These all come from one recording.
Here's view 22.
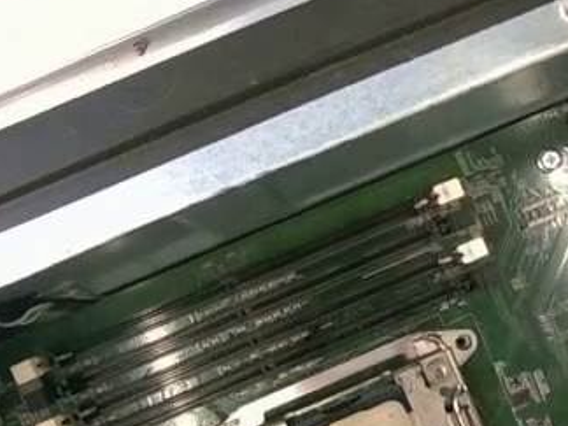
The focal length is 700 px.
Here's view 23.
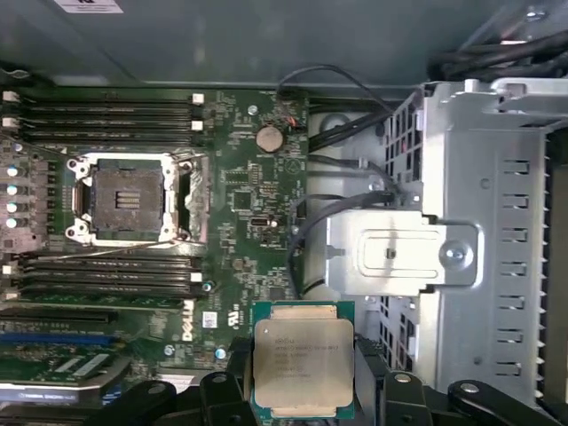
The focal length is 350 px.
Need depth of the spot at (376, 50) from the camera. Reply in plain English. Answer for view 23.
Looks like 21.6 centimeters.
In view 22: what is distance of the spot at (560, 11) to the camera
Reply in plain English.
It's 9.3 centimeters away.
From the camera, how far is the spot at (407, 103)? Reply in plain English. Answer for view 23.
Estimated at 23.0 centimeters.
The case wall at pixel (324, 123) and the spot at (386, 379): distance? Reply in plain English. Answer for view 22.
The distance is about 15.8 centimeters.
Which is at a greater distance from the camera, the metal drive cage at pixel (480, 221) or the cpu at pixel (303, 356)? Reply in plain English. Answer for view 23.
Looks like the metal drive cage.
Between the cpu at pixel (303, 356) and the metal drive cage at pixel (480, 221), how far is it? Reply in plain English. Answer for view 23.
About 12.7 centimeters apart.
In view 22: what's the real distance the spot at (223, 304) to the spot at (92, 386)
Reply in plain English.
They're about 5.3 centimeters apart.
